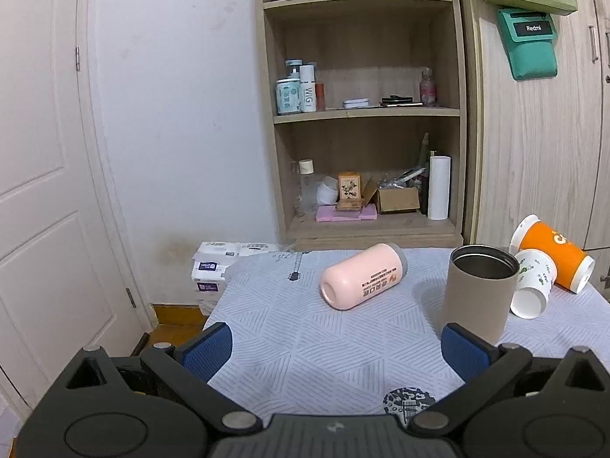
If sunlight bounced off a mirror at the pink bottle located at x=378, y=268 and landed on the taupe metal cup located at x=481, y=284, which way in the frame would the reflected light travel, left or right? right
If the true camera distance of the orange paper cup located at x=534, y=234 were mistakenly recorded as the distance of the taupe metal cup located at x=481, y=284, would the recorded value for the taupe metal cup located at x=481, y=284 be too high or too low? too high
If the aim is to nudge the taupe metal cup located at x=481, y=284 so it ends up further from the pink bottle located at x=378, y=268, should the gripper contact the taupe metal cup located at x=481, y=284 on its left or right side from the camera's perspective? left
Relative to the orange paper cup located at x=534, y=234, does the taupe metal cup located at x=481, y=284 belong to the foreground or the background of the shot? the foreground
